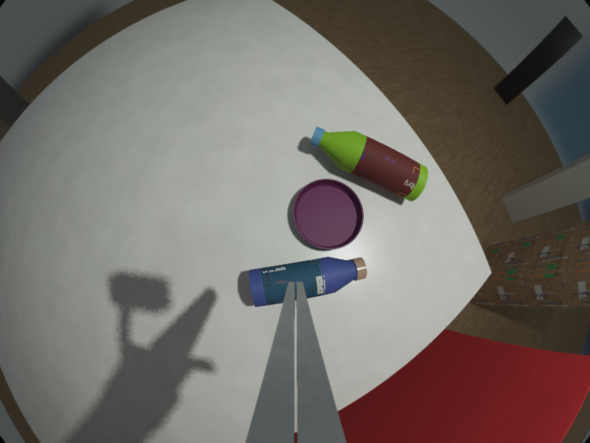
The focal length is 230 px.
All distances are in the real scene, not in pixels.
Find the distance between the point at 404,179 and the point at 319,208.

5.1 inches

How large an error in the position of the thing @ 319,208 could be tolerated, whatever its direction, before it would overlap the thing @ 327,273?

0.4 inches

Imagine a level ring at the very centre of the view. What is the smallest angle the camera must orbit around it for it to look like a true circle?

13°

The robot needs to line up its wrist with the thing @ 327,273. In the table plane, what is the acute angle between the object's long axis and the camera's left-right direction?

10°

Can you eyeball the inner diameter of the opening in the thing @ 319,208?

3.8 inches

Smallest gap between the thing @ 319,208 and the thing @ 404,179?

0.7 inches

